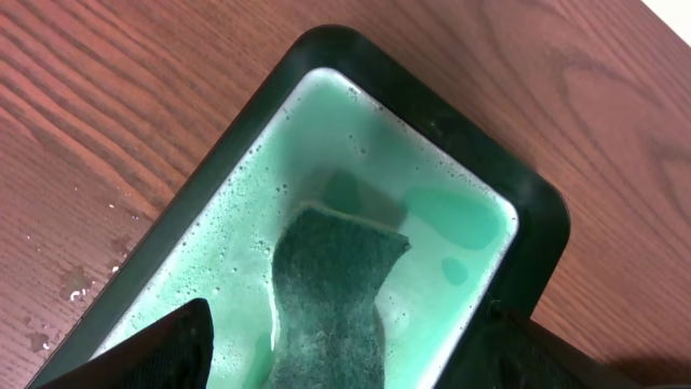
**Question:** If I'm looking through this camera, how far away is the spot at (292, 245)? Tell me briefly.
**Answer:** Close to 6.9 inches.

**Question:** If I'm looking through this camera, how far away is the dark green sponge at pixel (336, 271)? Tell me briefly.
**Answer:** Close to 7.0 inches.

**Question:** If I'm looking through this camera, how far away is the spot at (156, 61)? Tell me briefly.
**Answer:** Close to 7.8 inches.

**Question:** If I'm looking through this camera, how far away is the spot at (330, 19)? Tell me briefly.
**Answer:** Close to 8.8 inches.

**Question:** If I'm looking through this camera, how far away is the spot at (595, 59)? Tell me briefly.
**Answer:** Close to 10.6 inches.

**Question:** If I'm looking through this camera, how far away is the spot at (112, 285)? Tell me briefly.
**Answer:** Close to 7.0 inches.

